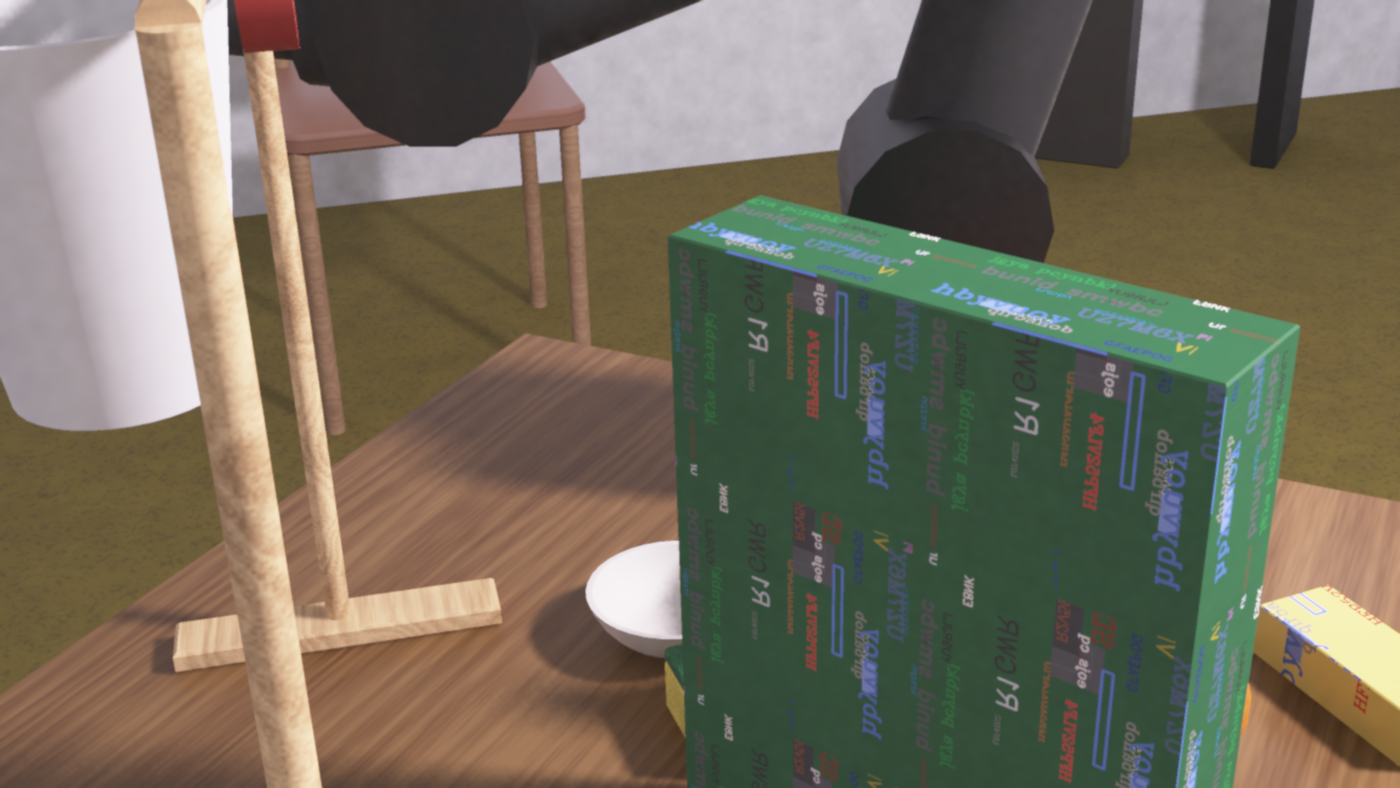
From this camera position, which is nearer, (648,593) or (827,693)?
(827,693)

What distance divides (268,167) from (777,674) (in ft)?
1.04

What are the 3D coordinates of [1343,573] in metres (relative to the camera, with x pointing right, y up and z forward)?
(0.337, -0.094, 0.866)

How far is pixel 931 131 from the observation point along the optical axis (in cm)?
81.5

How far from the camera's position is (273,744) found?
37.2cm

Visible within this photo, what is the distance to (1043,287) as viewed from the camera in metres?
0.52

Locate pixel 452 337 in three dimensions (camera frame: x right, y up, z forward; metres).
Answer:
(-0.415, 0.095, 2.776)

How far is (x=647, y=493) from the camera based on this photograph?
961 millimetres

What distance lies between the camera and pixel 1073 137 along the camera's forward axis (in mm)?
3497

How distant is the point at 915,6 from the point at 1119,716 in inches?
125.95

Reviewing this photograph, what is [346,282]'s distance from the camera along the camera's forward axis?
9.882ft

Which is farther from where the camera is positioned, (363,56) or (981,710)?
(363,56)

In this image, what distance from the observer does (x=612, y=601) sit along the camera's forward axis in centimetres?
83.6

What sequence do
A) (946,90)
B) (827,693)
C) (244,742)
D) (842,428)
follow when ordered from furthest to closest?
(946,90) → (244,742) → (827,693) → (842,428)

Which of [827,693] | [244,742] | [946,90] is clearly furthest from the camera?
[946,90]

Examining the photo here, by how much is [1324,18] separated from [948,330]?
3.71 meters

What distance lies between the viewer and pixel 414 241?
3.19 metres

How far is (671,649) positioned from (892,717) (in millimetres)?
198

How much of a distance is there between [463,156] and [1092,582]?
9.951 ft

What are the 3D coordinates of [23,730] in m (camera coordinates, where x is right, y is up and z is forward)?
(-0.316, -0.157, 0.773)

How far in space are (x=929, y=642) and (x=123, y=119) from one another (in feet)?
1.03

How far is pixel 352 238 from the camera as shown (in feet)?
10.56

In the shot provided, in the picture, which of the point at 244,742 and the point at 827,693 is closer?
the point at 827,693
